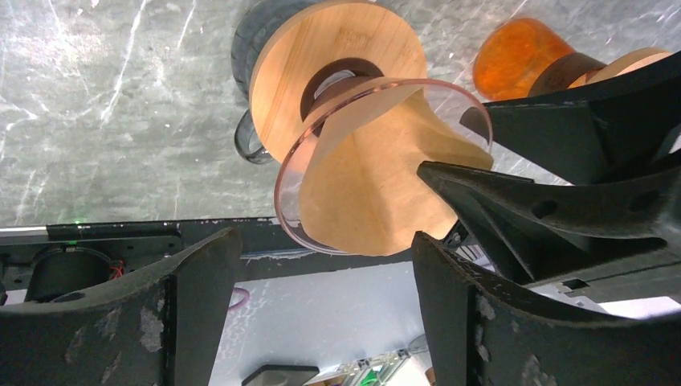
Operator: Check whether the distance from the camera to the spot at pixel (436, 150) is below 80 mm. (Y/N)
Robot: N
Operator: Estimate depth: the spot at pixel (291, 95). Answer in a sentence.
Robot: I'd say 210 mm.
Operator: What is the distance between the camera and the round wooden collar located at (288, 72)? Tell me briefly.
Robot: About 200 mm from the camera.
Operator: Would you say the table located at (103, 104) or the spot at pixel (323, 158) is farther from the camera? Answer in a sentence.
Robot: That's the table located at (103, 104).
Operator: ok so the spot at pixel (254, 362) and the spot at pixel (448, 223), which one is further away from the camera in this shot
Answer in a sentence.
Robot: It would be the spot at pixel (254, 362).
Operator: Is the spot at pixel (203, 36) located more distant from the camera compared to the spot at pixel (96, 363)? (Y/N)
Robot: Y
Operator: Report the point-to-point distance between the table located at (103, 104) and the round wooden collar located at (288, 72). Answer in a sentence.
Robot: It's about 179 mm.
